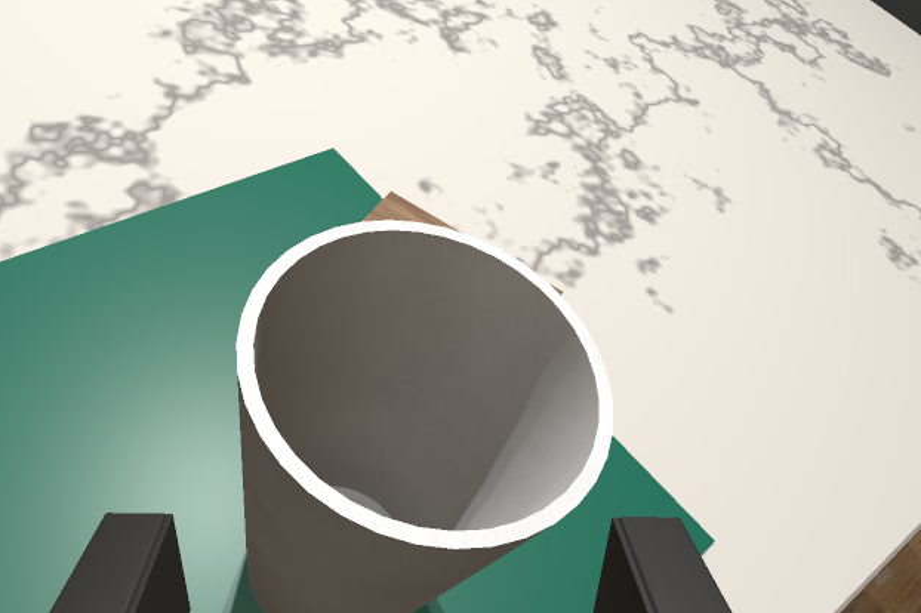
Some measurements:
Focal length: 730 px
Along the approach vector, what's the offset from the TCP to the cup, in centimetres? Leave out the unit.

9.0

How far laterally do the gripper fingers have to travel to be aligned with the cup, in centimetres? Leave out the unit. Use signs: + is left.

-0.3

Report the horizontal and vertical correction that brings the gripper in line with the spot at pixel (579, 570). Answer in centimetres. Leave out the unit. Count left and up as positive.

[-6.2, -10.2]

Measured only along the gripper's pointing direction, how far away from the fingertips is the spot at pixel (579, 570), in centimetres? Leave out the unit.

9.7

